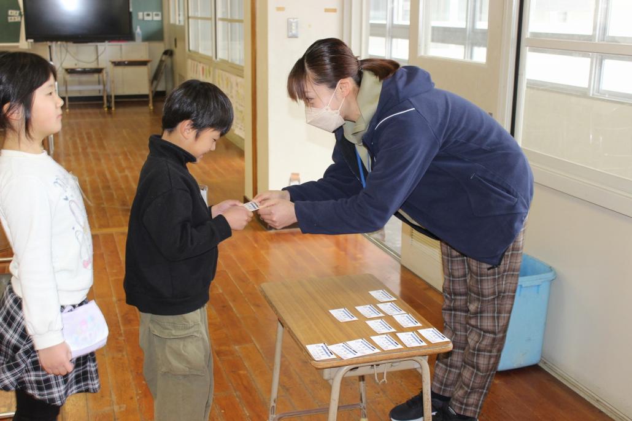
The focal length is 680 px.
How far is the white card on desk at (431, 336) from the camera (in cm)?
168.8
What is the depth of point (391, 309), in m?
1.876
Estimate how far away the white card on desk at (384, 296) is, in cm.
197.4
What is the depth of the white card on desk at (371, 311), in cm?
185.4
